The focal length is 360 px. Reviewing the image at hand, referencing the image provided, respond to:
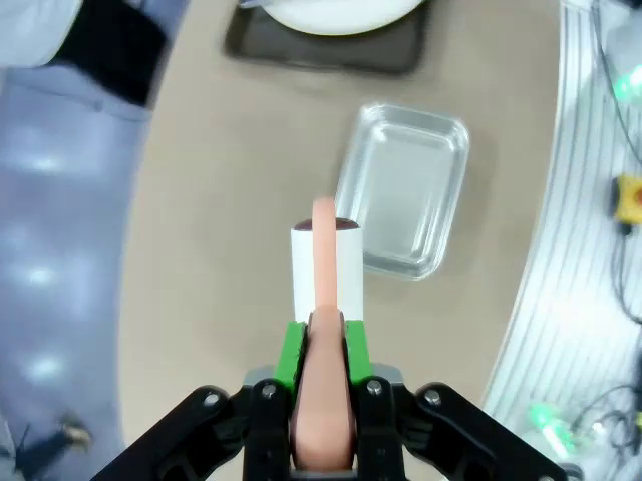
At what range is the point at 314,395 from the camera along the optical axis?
0.109m

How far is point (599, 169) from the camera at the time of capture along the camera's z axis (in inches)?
19.59

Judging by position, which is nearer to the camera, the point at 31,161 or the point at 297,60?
the point at 297,60

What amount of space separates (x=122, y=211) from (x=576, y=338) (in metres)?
1.795

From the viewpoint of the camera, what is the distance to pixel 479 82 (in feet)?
1.340

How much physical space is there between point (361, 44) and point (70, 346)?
2.244 meters

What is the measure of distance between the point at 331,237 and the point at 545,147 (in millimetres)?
374

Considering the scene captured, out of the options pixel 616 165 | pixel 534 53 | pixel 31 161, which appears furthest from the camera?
pixel 31 161

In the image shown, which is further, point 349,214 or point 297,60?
point 297,60

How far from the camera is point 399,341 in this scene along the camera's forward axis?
0.458 meters

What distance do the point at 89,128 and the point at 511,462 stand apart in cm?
210.2

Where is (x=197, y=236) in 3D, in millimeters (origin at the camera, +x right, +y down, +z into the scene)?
(-182, -13, 518)

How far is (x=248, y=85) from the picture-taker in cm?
48.4

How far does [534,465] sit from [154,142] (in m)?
0.601

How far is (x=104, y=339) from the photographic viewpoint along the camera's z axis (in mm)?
1693

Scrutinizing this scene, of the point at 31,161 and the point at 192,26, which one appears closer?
the point at 192,26

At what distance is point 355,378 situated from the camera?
0.115 meters

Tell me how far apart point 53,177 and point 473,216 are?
220.2cm

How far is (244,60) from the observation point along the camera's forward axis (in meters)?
0.481

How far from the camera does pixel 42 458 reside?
4.785 ft

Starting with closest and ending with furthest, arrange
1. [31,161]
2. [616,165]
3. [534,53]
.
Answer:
1. [534,53]
2. [616,165]
3. [31,161]

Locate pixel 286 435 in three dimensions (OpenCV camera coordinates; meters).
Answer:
(-0.009, 0.052, 0.091)

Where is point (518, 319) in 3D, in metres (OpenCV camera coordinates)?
(0.337, 0.124, 0.549)
